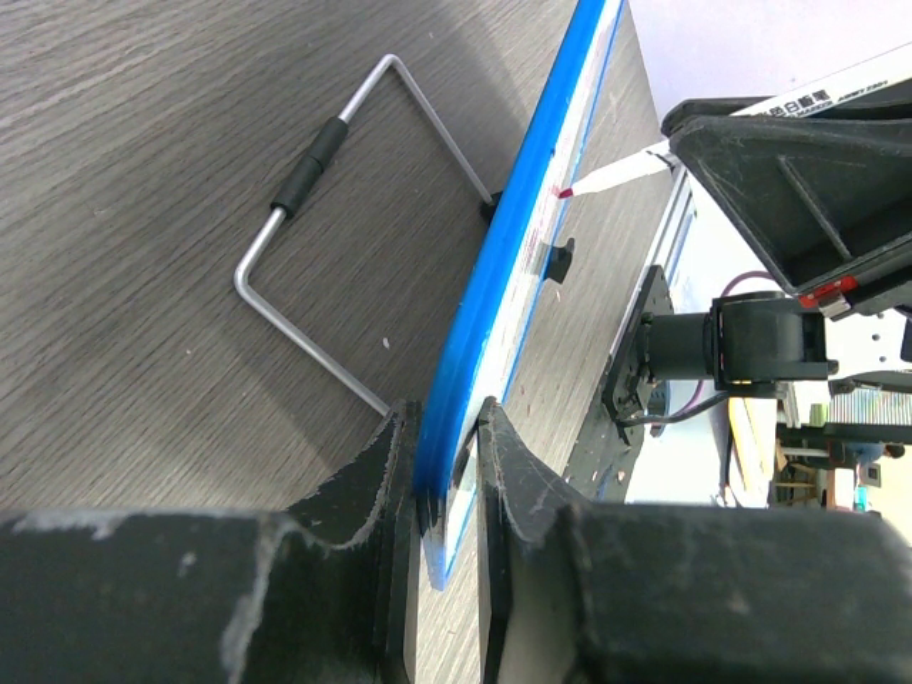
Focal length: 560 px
Input: Tell me how much farther the gripper must advance to line up with the marker.
a: 104 mm b: 53 mm
Output: a
Input: For alignment with the marker, is a left correction of the hand required?
a: No b: Yes
Output: a
Input: In the left-right direction, how far is the board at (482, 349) from the fingers?
Output: right by 8 mm
